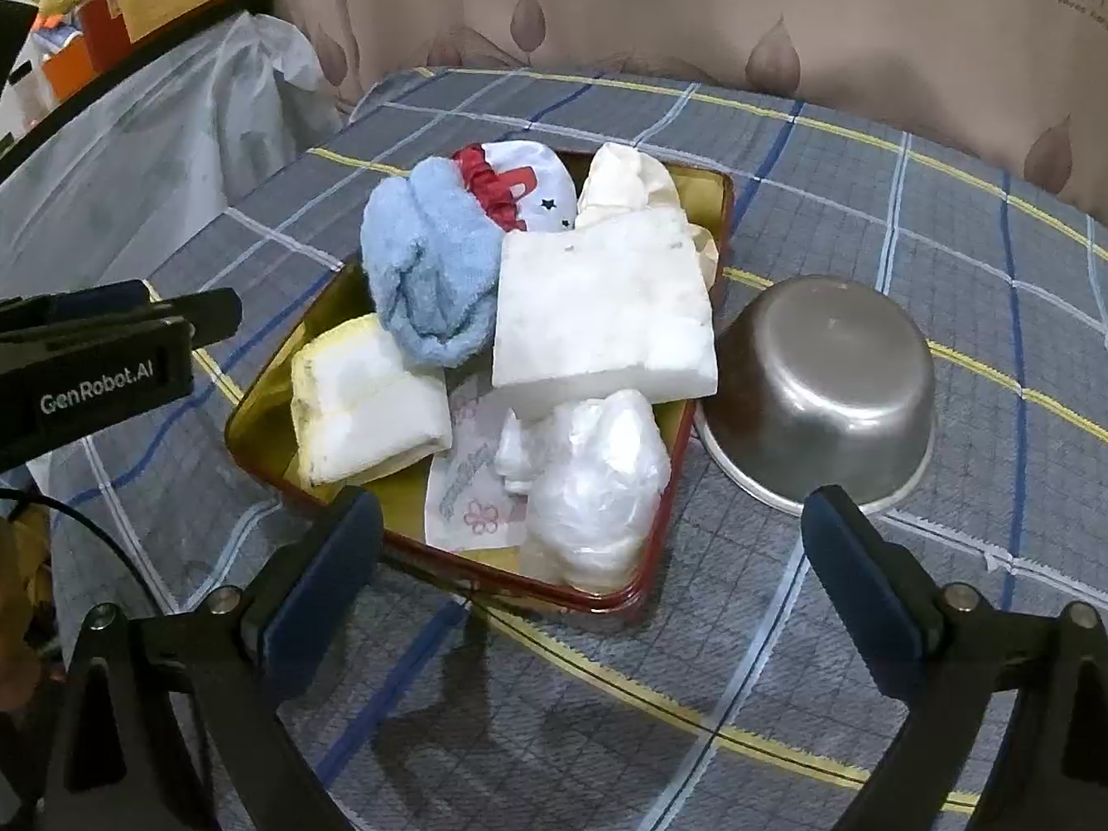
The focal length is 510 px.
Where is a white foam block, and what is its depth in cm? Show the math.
Pixel: (606, 306)
Edges: (496, 326), (708, 298)
Apparent size = √((708 - 496)² + (326 - 298)²) = 214 px
True size ≈ 7.0 cm
Distance = focal length · true size / apparent size = 510 · 7.0 / 214 = 16.7 cm
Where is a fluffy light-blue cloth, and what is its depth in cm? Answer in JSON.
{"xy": [431, 250], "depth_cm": 17.9}
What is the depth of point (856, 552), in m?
0.079
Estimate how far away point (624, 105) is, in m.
0.438
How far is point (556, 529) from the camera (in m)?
0.140
